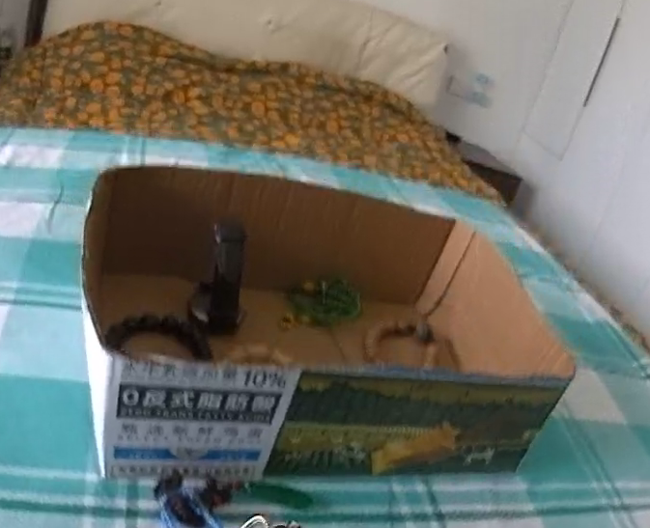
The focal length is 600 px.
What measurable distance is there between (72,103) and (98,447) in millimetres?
1768

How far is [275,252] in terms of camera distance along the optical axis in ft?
1.528

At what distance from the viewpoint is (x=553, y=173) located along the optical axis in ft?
9.244

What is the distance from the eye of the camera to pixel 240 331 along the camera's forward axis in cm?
41.6

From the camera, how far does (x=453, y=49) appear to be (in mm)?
2739

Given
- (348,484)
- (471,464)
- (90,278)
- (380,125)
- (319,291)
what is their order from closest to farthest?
(90,278)
(348,484)
(471,464)
(319,291)
(380,125)

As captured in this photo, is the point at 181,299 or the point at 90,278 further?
the point at 181,299

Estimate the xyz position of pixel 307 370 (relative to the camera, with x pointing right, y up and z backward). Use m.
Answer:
(-0.008, -0.049, -0.271)

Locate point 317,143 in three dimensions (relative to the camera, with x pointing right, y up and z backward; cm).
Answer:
(-1.9, 41.5, -201.7)

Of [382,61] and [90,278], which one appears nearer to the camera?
[90,278]

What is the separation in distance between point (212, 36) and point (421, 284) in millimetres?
2006

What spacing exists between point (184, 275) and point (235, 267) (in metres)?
0.081

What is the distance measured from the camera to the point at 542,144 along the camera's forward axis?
2917 millimetres

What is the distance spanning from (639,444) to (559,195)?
2.492m

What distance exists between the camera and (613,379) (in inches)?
21.97

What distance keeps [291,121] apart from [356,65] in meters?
0.552

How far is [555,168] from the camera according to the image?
280.1 cm

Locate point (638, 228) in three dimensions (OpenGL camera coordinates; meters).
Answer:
(1.316, 0.223, -2.281)

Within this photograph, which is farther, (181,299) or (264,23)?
(264,23)

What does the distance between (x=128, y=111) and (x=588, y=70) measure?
2.106 metres

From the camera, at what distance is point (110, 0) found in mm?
2069

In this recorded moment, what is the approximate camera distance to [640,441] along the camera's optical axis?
0.476m

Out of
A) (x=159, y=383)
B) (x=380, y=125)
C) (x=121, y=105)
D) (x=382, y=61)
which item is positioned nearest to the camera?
(x=159, y=383)
